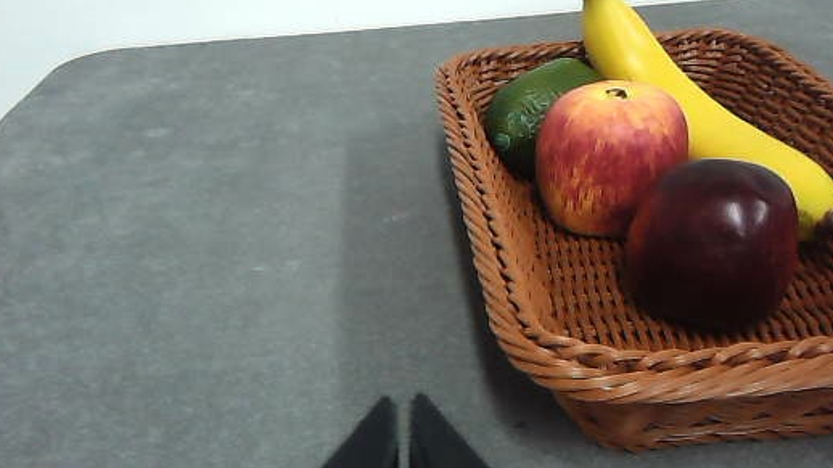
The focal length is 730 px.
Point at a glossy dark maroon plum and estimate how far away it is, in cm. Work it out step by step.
Position in the image: (711, 234)
Opposite edges: (711, 160), (711, 328)
Size in pixels = 328 - 160 = 168 px
Physical size ≈ 6.5 cm
Distance = focal length · physical size / size in pixels = 730 · 6.5 / 168 = 28.2 cm
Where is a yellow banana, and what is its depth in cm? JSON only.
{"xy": [623, 49], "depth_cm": 39.4}
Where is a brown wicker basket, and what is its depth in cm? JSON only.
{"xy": [644, 381], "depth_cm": 20.6}
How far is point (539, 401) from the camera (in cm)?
28.0
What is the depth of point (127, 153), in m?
0.50
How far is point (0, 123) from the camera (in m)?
0.56
